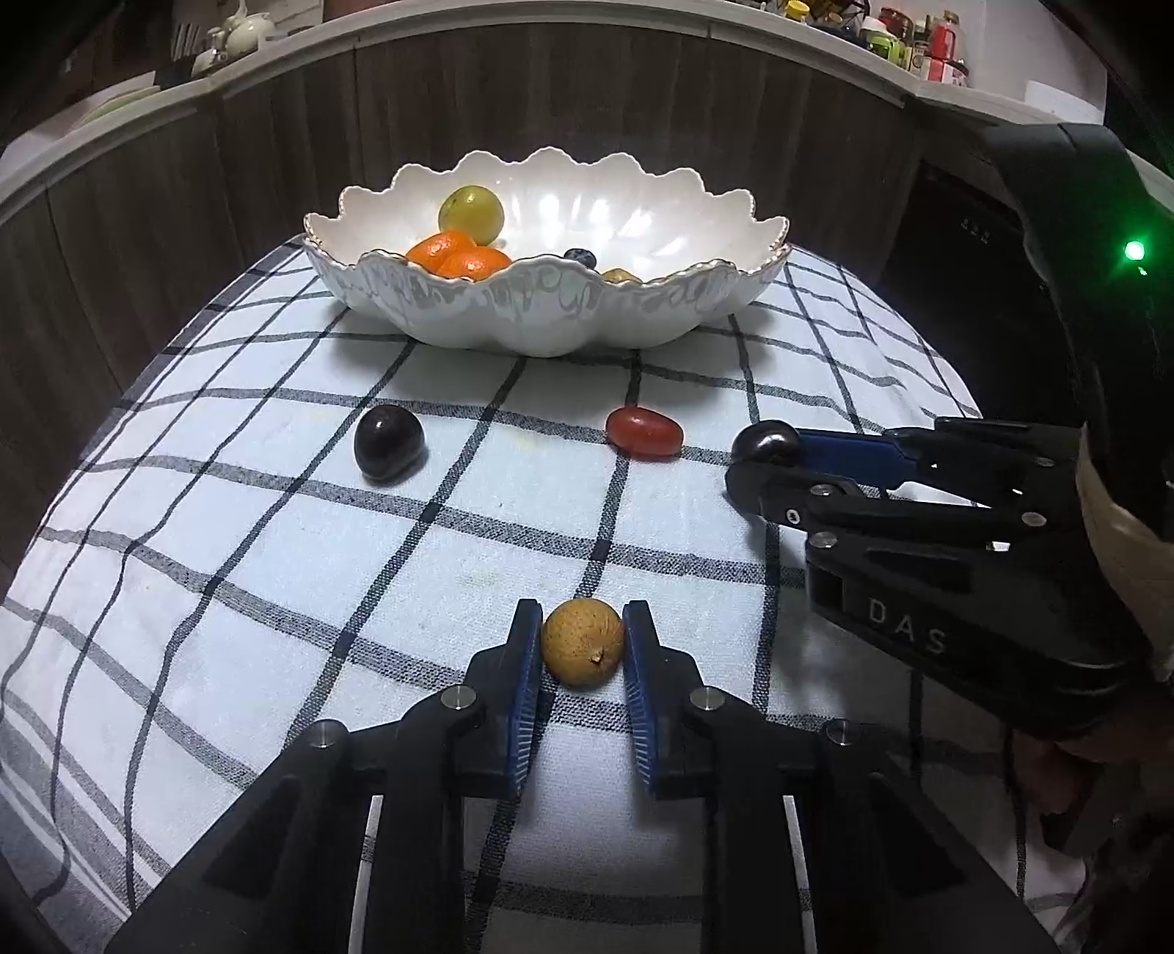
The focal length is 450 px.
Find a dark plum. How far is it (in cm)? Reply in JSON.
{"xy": [767, 442], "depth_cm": 15.3}
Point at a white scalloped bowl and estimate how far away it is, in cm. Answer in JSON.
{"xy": [544, 316], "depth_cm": 15.4}
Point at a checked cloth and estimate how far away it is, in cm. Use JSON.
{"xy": [294, 588], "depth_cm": 12.7}
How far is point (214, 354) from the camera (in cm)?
20.8
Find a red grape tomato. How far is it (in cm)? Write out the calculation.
Location: (644, 434)
Edge pixels: (606, 421), (682, 444)
Size in pixels = √((682 − 606)² + (444 − 421)²) = 79 px
Actual size ≈ 3.0 cm
Depth = focal length × actual size ÷ size in pixels = 450 × 3.0 ÷ 79 = 17.1 cm
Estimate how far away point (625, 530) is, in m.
0.152
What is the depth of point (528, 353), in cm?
18.2
